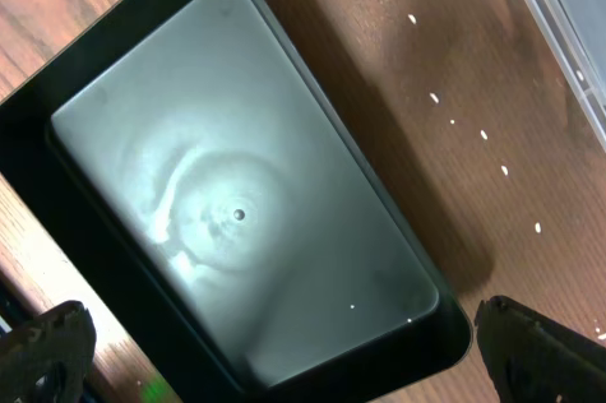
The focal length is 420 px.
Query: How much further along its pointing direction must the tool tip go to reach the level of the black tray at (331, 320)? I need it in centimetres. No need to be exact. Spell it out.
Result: Fourteen centimetres
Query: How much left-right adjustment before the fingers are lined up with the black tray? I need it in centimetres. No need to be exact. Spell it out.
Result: Right: three centimetres
